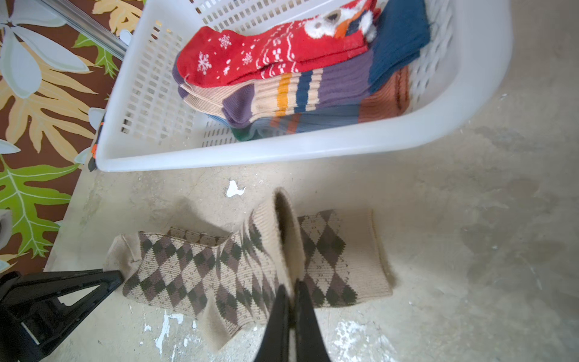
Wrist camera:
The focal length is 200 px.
Where along the depth axis is the spot at pixel <175, 125>, counting from the camera (millimetres)? Just the number.
294
Looking at this photo, would you say the argyle sock @ <219, 266> is nearer to the camera than the spot at pixel <293, 146>?
No
How far does the camera sit from the spot at pixel <312, 112> (millimetres)? Just the number.
202
Give the pixel coordinates of the basket.
<281, 153>
